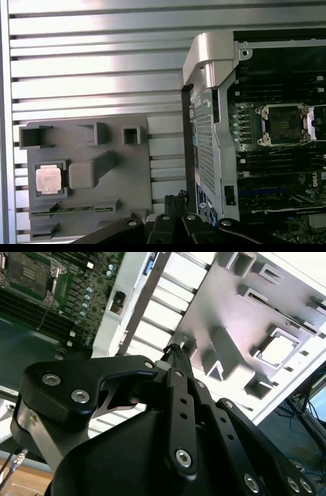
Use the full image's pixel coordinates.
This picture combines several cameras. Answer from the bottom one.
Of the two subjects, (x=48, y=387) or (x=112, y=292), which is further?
(x=112, y=292)

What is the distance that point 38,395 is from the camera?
2.80 inches

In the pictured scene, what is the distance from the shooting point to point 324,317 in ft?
1.096

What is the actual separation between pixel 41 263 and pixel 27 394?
1.005 feet

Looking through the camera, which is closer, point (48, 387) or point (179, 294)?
point (48, 387)

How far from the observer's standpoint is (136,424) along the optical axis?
0.080 metres

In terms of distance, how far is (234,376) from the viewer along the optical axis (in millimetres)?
239

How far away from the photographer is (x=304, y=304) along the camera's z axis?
32.5 cm

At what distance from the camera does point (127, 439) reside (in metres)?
0.071

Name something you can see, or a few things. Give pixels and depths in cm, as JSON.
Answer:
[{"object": "case wall", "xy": [127, 274], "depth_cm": 16.3}, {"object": "socket", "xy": [28, 274], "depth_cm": 30.3}, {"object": "holder plate", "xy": [229, 312], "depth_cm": 33.8}, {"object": "cpu", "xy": [278, 349], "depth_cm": 35.2}]

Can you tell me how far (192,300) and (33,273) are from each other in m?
0.249

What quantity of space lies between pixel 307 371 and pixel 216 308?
233 millimetres

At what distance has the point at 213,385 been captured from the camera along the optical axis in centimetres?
42.4

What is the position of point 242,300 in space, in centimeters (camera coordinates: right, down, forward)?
(13.1, -11.7, 32.8)

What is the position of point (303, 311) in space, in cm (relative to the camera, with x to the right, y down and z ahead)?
(23.4, -10.1, 33.1)

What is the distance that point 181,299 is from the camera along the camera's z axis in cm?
33.5

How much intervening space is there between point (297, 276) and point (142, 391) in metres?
0.331
